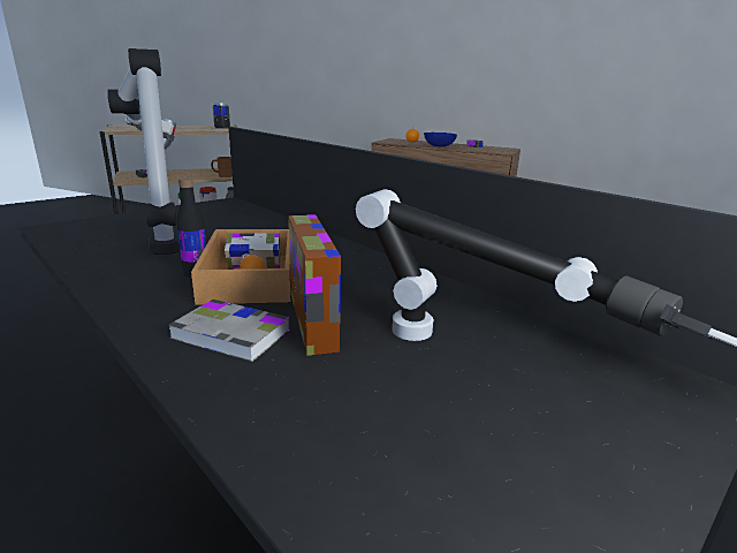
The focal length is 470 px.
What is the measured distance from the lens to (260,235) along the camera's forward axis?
3.877 feet

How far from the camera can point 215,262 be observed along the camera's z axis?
117.6 centimetres

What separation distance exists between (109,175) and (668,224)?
7.017ft

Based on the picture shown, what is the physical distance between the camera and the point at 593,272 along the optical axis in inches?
30.93

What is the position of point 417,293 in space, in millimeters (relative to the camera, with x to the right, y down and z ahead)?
(88, 30, 838)

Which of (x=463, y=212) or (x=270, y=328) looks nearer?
(x=270, y=328)

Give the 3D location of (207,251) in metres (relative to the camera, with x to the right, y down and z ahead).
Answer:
(-0.372, -0.057, 1.080)

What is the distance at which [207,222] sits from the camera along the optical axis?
155.0cm

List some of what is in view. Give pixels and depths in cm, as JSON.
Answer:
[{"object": "box", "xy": [252, 247], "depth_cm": 114.6}, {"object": "book", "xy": [230, 328], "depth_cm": 84.3}, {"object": "bottle", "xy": [189, 227], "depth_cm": 107.7}]

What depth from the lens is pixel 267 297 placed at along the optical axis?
3.301ft

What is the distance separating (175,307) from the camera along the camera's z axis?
0.977m

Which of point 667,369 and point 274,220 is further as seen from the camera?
point 274,220

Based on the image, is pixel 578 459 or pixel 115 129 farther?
pixel 115 129

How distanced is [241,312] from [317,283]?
0.707 ft

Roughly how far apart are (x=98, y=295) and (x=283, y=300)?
0.404 meters

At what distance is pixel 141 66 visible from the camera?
46.89 inches

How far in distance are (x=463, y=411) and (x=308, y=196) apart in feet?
3.344

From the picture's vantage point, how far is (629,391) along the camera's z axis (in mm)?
756
